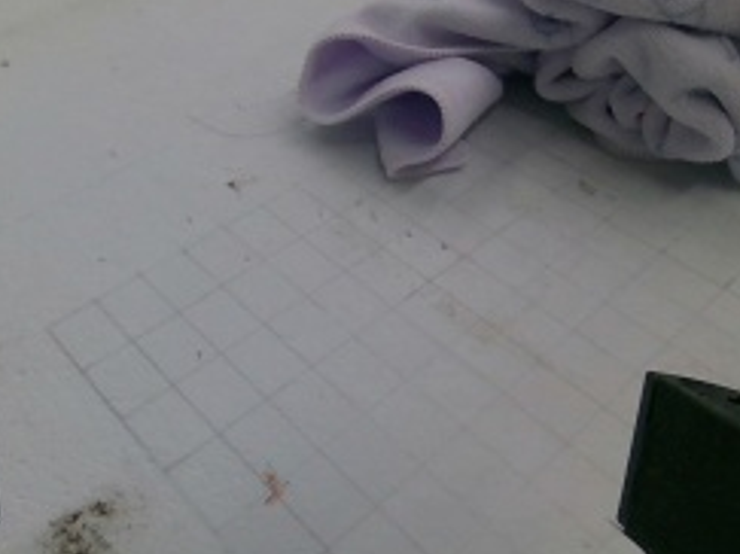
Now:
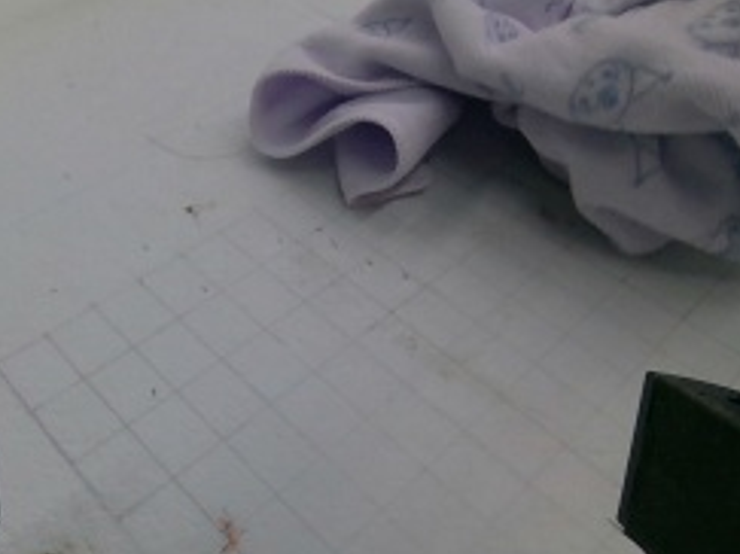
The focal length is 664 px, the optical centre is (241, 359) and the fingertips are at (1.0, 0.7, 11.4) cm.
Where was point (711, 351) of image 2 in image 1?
out of view
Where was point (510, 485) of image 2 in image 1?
[548, 444]
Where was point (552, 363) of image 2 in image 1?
[590, 330]
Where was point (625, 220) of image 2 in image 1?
[665, 193]
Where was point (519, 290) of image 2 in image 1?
[557, 260]
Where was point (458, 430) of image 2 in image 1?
[497, 392]
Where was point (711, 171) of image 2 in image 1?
out of view
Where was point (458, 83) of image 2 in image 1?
[508, 51]
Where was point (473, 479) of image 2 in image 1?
[512, 438]
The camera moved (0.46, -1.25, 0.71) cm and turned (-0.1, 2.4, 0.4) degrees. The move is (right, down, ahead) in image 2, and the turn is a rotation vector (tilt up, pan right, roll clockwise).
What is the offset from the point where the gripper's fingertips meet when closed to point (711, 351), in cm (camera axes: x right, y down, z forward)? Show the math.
Match in image 1: out of view, so can't triangulate
Depth: about 22.9 cm
Right of the camera: about 16.4 cm
Down from the camera: about -0.3 cm
From the fingertips = (right, down, depth) - fingertips = (16.4, -0.3, 22.9) - (1.0, 0.7, 11.4) = (15.4, -1.0, 11.5) cm
Between the fingers? no
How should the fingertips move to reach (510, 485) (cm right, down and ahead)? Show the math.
Match in image 1: (548, 444)
Lens distortion: small
Corrected for the turn = (548, 444) rotated by (0.1, -2.4, -0.4) degrees = (515, 439)
Disparity in y = 439 - 485 = -46 px
Pixels from centre = 439 - 359 = 80 px
Depth = (focal length * move down - pixels from centre * move ahead) / disparity = (664 * (-1.25) - 80 * 0.71) / (-46) = (-830 - 56.8) / (-46) = -886.8 / (-46) = 19.3 cm
Right of the camera = (x - centre x) * depth / focal length = (510 - 241) * 19.3 / 664 = 7.8 cm
Down from the camera = (y - centre y) * depth / focal length = (485 - 359) * 19.3 / 664 = 3.7 cm
From the fingertips = (right, down, depth) - fingertips = (7.8, 3.7, 19.3) - (1.0, 0.7, 11.4) = (6.8, 3.0, 7.9) cm
Between the fingers? no
